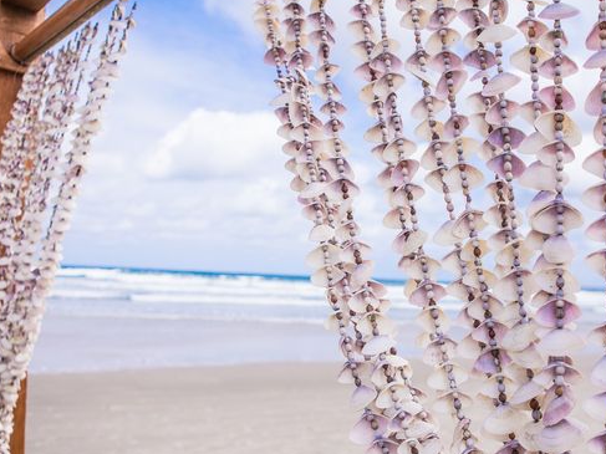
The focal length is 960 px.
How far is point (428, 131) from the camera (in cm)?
88.7
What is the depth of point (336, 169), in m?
0.96
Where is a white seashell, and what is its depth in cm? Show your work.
Position in the image: (560, 437)
Edge pixels: (536, 444), (584, 428)
Apparent size = sqrt((584 - 536)^2 + (444 - 428)^2) = 51 px
True size: about 3.9 cm
Distance from the camera = focal length * true size / apparent size = 960 * 3.9 / 51 = 73.4 cm
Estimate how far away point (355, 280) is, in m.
0.93
